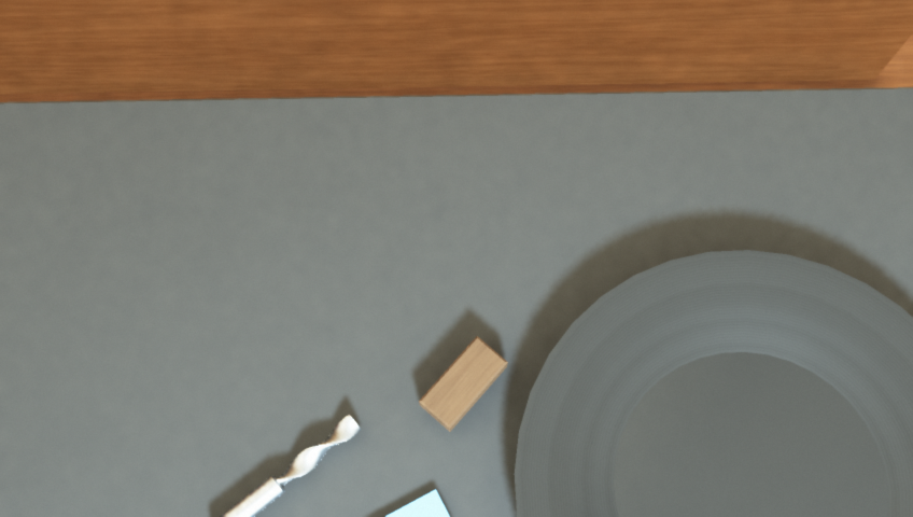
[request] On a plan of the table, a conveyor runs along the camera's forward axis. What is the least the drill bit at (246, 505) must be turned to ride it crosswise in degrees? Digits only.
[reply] 39
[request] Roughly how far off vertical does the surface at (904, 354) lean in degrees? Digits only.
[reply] 71
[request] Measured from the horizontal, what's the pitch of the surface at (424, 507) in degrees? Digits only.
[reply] 0
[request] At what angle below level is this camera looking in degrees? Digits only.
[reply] 73
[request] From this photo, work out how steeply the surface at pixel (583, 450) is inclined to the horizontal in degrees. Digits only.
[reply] 19
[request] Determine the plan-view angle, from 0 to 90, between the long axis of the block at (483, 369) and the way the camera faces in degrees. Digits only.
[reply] 42
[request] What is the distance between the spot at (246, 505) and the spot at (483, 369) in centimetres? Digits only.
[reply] 13.7
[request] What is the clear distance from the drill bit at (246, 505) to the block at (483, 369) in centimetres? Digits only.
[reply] 3.3
